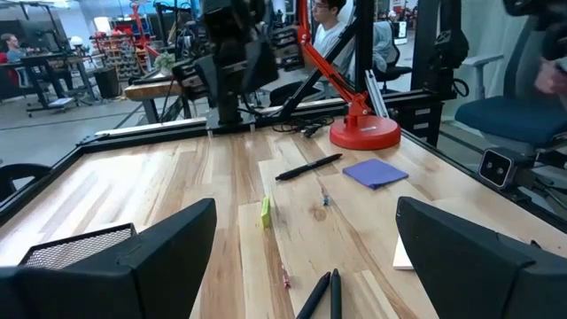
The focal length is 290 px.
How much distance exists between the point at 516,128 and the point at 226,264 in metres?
1.785

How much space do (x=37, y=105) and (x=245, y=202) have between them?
6.137 m

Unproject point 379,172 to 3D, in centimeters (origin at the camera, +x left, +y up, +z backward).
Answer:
(-15.9, -1.8, -48.4)

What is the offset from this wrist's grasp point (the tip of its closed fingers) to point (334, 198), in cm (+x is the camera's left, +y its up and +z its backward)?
(-6.3, -3.5, -32.1)

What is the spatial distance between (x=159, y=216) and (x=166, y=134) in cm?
35.7

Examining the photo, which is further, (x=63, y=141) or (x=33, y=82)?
(x=33, y=82)

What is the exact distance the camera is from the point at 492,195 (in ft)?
1.312

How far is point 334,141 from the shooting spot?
0.613 meters

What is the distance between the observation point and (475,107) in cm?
177.5

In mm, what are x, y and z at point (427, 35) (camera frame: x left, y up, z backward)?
(-1370, 1215, -2743)

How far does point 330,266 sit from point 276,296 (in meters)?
0.068

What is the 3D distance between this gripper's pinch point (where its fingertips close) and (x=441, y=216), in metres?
0.044

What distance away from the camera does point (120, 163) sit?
0.629m

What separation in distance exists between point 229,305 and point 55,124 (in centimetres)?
500.0

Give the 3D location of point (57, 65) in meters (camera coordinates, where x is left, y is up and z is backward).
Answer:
(3.652, 1.548, -4.536)

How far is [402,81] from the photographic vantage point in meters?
3.448

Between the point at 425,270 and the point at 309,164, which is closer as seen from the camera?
the point at 425,270

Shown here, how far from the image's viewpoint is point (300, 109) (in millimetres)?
801

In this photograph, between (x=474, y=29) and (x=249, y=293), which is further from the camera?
(x=474, y=29)

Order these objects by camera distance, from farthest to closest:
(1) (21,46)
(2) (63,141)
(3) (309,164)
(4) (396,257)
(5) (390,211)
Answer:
1. (1) (21,46)
2. (2) (63,141)
3. (3) (309,164)
4. (5) (390,211)
5. (4) (396,257)

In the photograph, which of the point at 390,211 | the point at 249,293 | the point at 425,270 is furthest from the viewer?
the point at 390,211

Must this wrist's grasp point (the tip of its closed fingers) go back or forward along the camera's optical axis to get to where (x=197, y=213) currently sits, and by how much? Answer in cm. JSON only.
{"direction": "back", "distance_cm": 2.1}

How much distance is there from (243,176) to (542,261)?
1.566 feet

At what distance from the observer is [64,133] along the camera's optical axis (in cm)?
363.7

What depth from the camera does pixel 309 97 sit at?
82.2 cm

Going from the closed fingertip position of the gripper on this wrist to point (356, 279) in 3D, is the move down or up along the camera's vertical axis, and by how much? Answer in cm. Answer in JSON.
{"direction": "down", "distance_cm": 10.2}

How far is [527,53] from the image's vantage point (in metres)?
1.733
